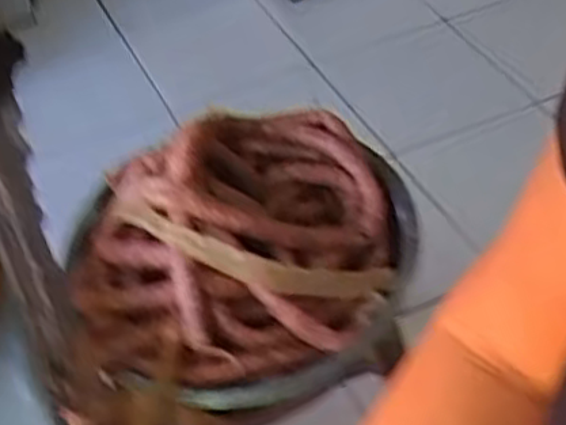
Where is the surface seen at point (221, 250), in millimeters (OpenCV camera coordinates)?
(-67, 42, 933)

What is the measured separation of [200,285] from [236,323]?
6.0 cm

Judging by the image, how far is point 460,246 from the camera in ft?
6.003

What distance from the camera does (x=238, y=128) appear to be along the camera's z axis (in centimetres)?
109.8

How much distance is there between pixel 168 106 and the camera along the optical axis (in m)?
2.119

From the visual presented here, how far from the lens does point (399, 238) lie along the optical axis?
1.066m

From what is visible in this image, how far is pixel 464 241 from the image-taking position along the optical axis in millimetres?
1840

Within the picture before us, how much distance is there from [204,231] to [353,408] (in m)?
0.545

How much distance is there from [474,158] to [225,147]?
36.09 inches

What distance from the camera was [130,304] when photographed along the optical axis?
0.961 metres

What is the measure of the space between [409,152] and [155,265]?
3.319ft

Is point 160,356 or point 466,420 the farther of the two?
point 160,356

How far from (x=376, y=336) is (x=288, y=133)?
31.5 centimetres

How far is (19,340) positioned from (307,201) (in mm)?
409

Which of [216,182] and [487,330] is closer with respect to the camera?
[487,330]

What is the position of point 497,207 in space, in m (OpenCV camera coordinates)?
(0.450, -0.011, 1.849)

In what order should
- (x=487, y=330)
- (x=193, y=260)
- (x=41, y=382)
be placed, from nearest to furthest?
(x=487, y=330), (x=41, y=382), (x=193, y=260)

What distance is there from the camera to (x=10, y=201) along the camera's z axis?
1880mm

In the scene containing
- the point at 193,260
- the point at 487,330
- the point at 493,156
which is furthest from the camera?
the point at 493,156

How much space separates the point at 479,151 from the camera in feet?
6.121

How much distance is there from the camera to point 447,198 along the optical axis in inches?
72.25

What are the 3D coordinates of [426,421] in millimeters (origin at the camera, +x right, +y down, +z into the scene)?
(67, 97, 402)
